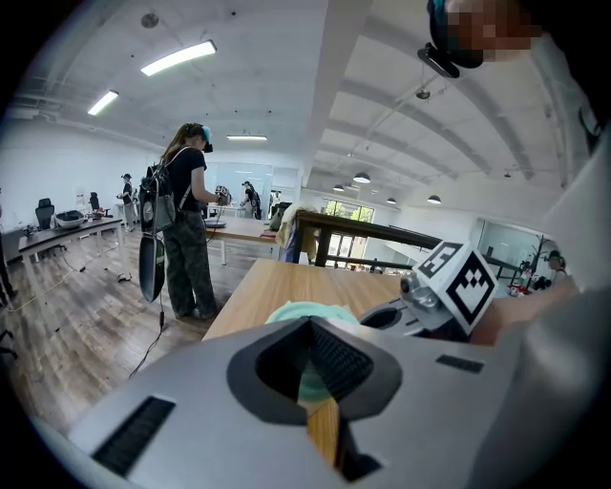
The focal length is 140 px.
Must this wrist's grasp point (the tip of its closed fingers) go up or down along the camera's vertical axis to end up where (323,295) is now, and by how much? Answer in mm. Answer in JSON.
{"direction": "down", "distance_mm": 125}

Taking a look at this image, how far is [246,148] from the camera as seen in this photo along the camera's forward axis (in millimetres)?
4014

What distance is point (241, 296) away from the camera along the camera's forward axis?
0.404 meters

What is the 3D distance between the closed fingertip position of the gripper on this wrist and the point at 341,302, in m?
0.400

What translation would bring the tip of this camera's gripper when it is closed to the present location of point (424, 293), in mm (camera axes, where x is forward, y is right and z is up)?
(18, 124, 0)

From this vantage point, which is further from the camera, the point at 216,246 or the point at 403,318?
the point at 216,246

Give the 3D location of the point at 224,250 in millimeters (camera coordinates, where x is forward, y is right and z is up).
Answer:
(1965, -1183, -82)

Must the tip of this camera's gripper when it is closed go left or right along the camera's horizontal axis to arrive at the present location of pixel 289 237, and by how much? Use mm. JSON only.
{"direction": "left", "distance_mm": 98}

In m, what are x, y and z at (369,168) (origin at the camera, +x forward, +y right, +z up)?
(4.939, 2.527, 2.987)

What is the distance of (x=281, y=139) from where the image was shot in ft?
12.630

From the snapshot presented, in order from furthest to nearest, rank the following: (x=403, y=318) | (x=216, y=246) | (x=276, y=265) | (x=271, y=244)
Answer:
1. (x=216, y=246)
2. (x=271, y=244)
3. (x=276, y=265)
4. (x=403, y=318)

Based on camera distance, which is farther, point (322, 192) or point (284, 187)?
point (322, 192)

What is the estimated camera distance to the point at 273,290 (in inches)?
18.50

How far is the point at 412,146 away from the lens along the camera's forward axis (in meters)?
3.163

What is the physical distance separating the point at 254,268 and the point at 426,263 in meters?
0.586

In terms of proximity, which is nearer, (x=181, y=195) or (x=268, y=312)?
(x=268, y=312)

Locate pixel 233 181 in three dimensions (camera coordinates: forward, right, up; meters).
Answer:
(4.264, -2.370, 2.101)

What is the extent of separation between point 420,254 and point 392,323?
5.839 metres

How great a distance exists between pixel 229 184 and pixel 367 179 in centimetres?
423.4

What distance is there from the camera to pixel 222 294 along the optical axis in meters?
1.426

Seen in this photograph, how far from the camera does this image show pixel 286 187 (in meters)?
5.040

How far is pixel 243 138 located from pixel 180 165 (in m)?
3.650

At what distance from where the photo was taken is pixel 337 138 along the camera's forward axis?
3688 mm

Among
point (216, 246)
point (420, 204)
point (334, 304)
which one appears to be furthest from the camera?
point (420, 204)

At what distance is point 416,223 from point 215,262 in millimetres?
6545

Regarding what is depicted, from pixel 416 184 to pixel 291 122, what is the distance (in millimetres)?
5255

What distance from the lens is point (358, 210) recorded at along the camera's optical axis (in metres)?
5.752
